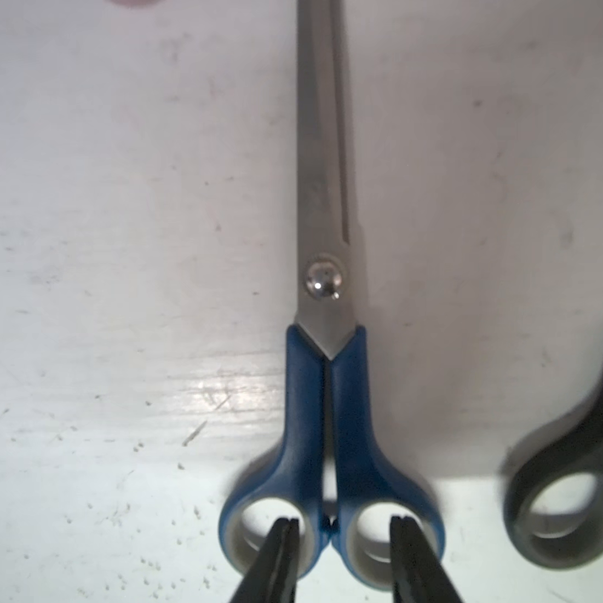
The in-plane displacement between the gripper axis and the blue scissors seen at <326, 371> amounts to 0 cm left and 4 cm up.
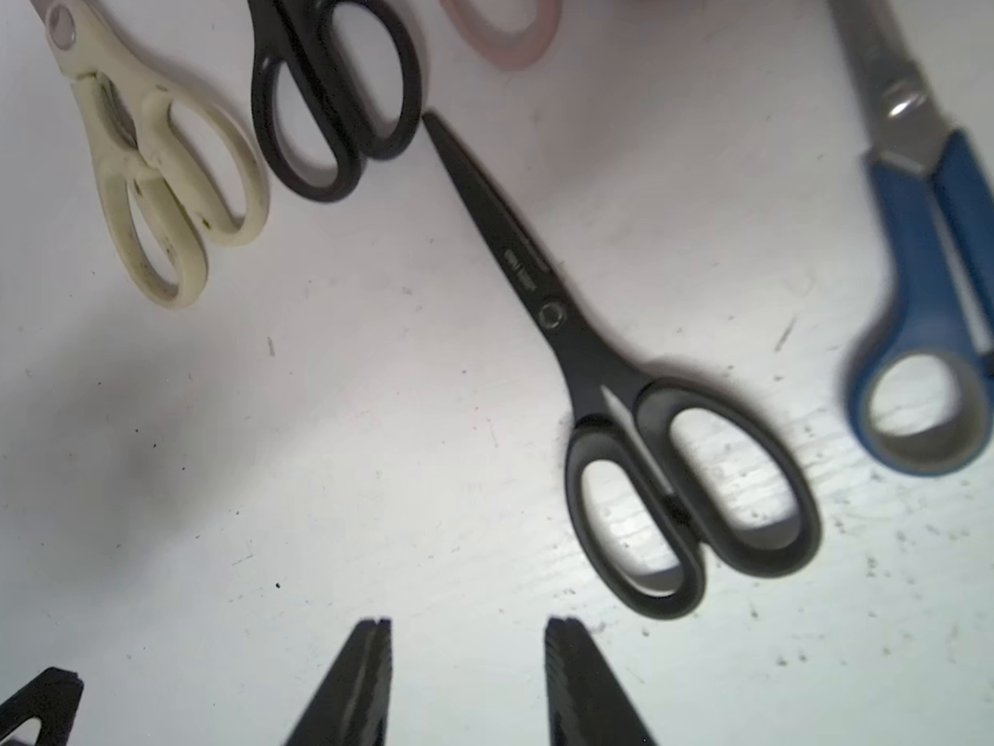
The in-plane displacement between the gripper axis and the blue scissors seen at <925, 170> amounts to 12 cm right and 6 cm up.
